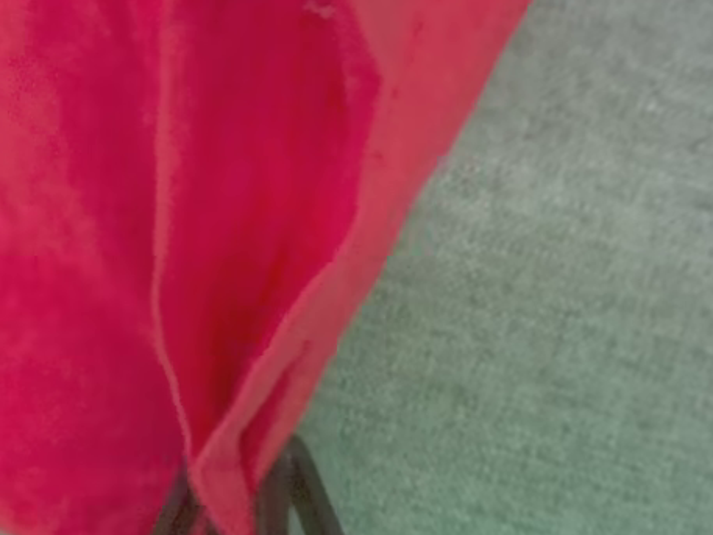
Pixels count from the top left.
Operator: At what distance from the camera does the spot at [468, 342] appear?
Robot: 10cm
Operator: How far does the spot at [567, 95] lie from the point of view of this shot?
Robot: 10cm
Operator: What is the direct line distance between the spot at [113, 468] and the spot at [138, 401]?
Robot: 1cm
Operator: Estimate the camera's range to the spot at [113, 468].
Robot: 9cm
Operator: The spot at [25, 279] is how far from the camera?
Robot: 9cm
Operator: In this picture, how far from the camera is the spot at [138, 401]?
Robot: 10cm
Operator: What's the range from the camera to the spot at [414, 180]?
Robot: 10cm
